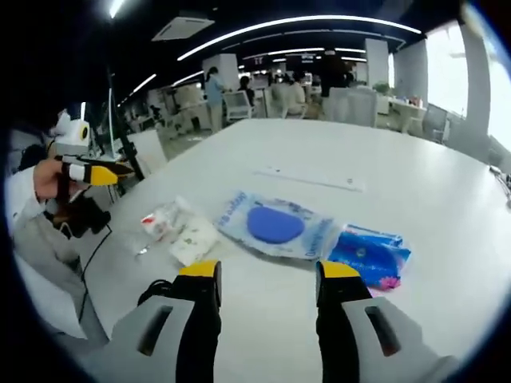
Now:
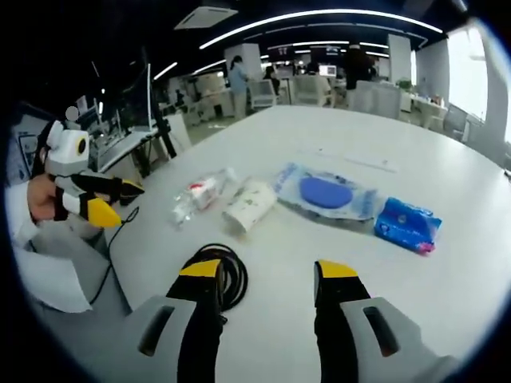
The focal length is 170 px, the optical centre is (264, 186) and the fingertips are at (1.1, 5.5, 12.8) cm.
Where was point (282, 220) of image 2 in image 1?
[226, 256]
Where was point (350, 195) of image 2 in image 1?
[301, 226]
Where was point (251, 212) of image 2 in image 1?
[191, 251]
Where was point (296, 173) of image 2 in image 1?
[246, 202]
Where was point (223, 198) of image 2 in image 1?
[174, 231]
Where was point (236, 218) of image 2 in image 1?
[177, 257]
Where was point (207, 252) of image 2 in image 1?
[157, 287]
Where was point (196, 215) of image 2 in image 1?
[152, 247]
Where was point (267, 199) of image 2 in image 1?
[207, 236]
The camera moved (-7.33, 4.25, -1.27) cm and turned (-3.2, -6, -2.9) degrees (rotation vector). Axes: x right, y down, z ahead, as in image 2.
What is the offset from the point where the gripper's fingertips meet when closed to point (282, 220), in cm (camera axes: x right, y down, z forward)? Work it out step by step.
Same point in image 1: (226, 256)
Lens distortion: too large to triangulate
Depth by eye ≈ 29.3 cm
Right of the camera ≈ 3.2 cm
Down from the camera ≈ 6.0 cm
Offset = (right, down, depth) − fingertips = (3.2, 6.0, 29.3) − (1.1, 5.5, 12.8) = (2.1, 0.5, 16.5) cm
Between the fingers? no
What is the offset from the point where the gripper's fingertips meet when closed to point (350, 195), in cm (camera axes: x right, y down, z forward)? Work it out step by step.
Same point in image 1: (301, 226)
Lens distortion: too large to triangulate
Depth by eye ≈ 29.6 cm
Right of the camera ≈ 16.5 cm
Down from the camera ≈ 1.7 cm
Offset = (right, down, depth) − fingertips = (16.5, 1.7, 29.6) − (1.1, 5.5, 12.8) = (15.4, -3.8, 16.8) cm
Between the fingers? no
